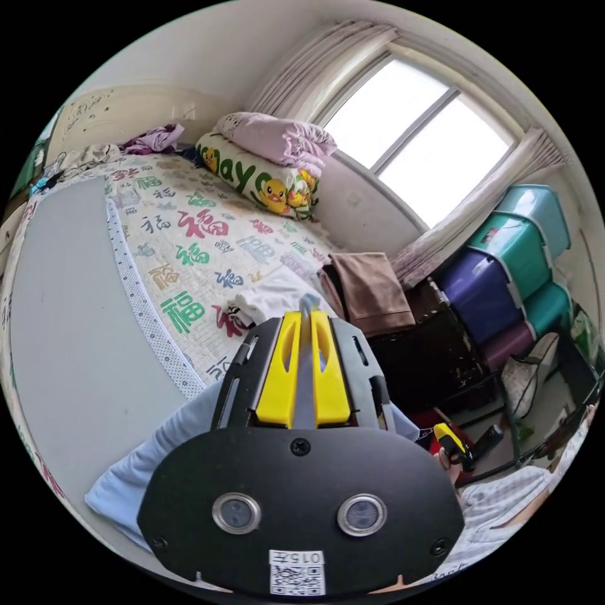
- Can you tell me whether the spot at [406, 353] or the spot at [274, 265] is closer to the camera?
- the spot at [274, 265]
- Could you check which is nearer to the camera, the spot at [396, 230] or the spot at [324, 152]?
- the spot at [324, 152]
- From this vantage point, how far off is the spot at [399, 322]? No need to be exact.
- 694 millimetres
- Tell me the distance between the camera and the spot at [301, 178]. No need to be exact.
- 883 millimetres
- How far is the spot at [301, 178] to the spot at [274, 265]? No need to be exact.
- 640 millimetres
